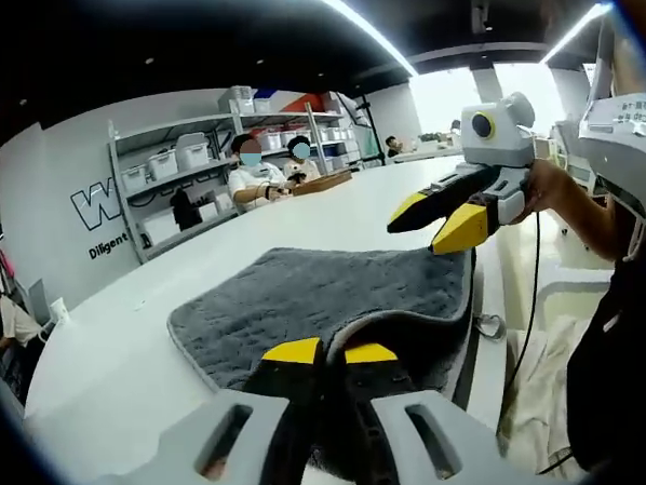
distance the surface at (373, 50) to the surface at (231, 207)	3.83 m
distance from the surface at (202, 135) to the surface at (315, 351)	2.63 m
the surface at (172, 332) observed depth	0.23 m
camera depth of the surface at (373, 50)	3.10 m
